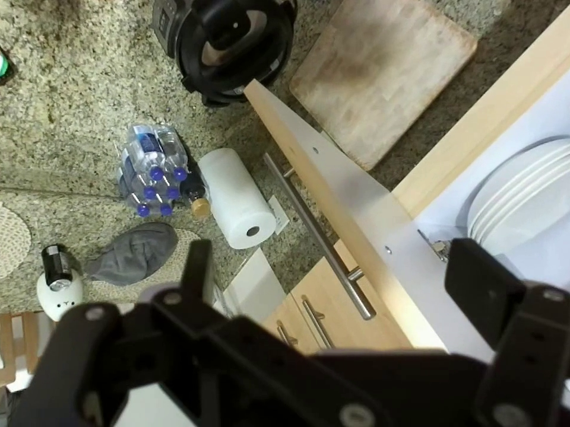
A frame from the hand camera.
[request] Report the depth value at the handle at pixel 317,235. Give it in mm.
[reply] The depth is 401 mm.
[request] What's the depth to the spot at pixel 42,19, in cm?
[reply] Approximately 82.1 cm.
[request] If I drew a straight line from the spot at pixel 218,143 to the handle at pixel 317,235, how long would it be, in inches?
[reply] Approximately 37.3 in.
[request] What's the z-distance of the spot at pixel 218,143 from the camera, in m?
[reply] Its depth is about 1.290 m.
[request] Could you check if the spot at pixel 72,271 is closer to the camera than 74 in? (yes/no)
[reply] yes
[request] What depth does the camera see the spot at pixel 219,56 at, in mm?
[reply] Its depth is about 784 mm.
